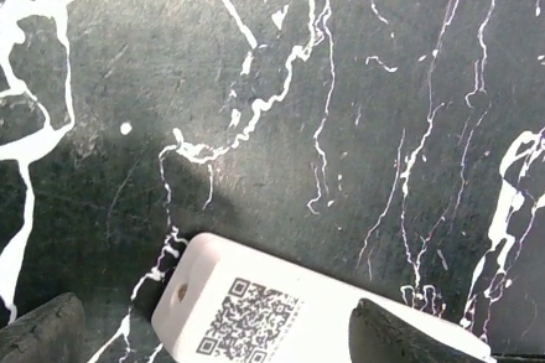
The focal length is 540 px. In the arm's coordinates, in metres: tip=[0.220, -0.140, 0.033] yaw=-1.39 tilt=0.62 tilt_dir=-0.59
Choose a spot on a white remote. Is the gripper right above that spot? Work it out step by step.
White remote: at (253, 314)
Going straight down, the gripper lands at: (214, 308)
Error right in the picture: about 0.012 m
Error up in the picture: about -0.005 m
Picture right, in the arm's axes = (cos(yaw), sin(yaw)) = (cos(-1.39), sin(-1.39)) = (0.180, -0.984)
Picture up, in the arm's axes = (-sin(yaw), cos(yaw)) = (0.984, 0.180)
Move = error right * picture right + error up * picture up = 0.012 * (0.180, -0.984) + (-0.005) * (0.984, 0.180) = (-0.003, -0.013) m
Target = tip + move = (0.220, -0.140) + (-0.003, -0.013) = (0.217, -0.153) m
Length of the move = sqrt((-0.003)^2 + (-0.013)^2) = 0.013 m
Lined up (within 0.02 m)? 0.013 < 0.02, so yes
